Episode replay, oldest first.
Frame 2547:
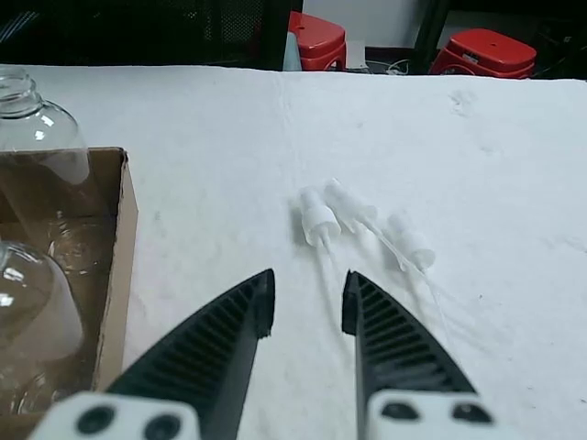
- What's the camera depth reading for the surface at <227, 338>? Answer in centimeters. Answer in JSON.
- {"value_cm": 10.0}
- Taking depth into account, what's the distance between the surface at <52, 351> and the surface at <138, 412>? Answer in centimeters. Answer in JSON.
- {"value_cm": 18.0}
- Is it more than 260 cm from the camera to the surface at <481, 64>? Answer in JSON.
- {"value": false}
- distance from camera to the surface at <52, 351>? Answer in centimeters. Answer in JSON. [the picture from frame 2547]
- {"value_cm": 21.9}
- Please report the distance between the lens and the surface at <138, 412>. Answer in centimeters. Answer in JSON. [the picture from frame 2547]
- {"value_cm": 7.2}
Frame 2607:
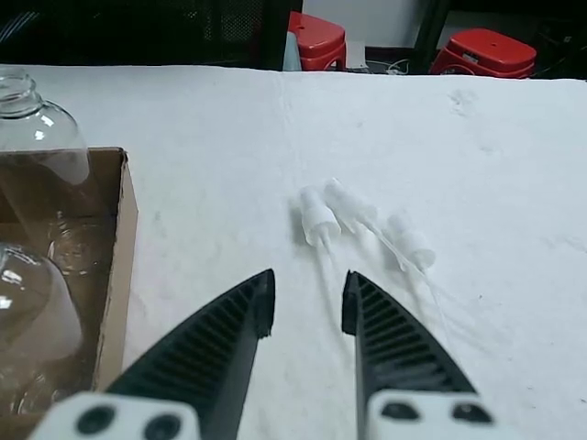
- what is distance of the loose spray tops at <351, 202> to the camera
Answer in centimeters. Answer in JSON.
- {"value_cm": 33.2}
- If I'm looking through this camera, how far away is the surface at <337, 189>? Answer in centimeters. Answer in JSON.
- {"value_cm": 34.4}
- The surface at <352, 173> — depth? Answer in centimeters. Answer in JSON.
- {"value_cm": 37.7}
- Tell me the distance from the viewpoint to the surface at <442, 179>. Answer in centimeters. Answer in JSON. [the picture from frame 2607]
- {"value_cm": 38.1}
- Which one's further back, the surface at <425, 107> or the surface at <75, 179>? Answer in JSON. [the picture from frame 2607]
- {"value": "surface at <425, 107>"}
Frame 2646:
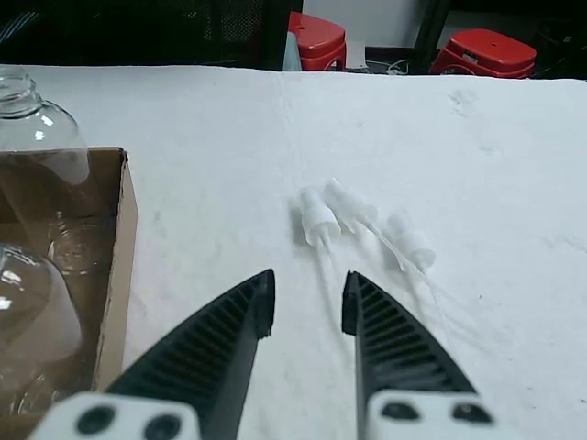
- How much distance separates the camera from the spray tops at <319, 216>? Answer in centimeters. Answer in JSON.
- {"value_cm": 31.0}
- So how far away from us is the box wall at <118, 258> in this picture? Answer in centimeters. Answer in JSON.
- {"value_cm": 23.1}
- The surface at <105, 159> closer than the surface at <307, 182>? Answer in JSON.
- {"value": true}
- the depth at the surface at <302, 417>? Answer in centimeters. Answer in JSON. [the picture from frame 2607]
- {"value_cm": 22.6}
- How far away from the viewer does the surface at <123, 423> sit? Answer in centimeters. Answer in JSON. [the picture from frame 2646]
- {"value_cm": 7.0}
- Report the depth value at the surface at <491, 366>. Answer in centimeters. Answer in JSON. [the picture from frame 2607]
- {"value_cm": 25.6}
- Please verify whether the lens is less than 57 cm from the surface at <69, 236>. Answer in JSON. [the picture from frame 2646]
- {"value": true}
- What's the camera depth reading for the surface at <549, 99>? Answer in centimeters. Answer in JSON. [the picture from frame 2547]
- {"value_cm": 50.3}
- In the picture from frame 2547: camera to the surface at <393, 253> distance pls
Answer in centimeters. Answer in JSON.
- {"value_cm": 31.0}
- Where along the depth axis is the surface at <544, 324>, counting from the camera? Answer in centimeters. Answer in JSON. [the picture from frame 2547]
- {"value_cm": 28.1}
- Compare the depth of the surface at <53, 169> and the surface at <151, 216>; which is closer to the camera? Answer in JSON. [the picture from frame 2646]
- {"value": "surface at <53, 169>"}
